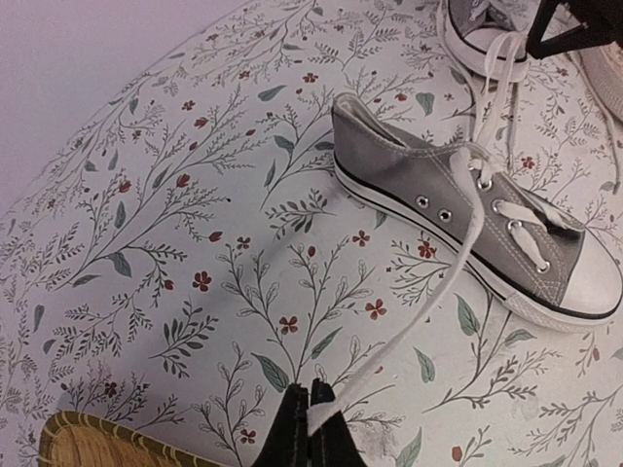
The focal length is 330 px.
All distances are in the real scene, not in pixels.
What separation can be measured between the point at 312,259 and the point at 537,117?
269 mm

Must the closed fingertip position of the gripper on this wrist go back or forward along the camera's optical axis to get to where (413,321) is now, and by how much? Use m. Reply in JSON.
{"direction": "forward", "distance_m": 0.122}

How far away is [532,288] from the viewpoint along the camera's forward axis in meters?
0.176

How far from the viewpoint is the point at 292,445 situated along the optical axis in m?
0.062

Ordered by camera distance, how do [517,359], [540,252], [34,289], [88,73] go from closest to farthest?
1. [540,252]
2. [517,359]
3. [34,289]
4. [88,73]

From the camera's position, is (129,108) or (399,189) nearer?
(399,189)

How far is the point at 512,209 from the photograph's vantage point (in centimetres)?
17.5

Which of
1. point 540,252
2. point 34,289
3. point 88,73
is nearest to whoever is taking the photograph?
point 540,252

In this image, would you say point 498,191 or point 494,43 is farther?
point 494,43

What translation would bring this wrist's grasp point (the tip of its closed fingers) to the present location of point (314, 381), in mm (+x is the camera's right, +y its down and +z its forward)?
(4, 52, 115)

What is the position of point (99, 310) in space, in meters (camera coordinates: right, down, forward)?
(-0.191, 0.075, 0.256)

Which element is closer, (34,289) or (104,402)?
(104,402)

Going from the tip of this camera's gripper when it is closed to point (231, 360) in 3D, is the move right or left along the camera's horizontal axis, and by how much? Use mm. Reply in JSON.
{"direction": "left", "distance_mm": 56}

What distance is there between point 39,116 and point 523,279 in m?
0.542

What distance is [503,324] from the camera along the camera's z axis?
7.97 inches

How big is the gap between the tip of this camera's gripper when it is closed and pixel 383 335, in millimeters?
134

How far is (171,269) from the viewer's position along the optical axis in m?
0.262

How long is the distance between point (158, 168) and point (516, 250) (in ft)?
1.057

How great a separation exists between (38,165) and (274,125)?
1.152 ft

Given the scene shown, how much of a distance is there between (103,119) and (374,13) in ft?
1.287

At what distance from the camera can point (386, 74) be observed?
0.320 meters

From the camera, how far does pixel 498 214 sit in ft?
0.594

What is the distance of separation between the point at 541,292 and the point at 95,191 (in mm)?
421

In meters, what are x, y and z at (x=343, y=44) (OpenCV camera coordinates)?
(0.041, -0.220, 0.353)

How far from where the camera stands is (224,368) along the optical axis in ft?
0.727

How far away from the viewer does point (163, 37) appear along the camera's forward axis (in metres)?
0.391

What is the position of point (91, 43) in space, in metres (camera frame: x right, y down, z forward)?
(-0.279, -0.239, 0.319)
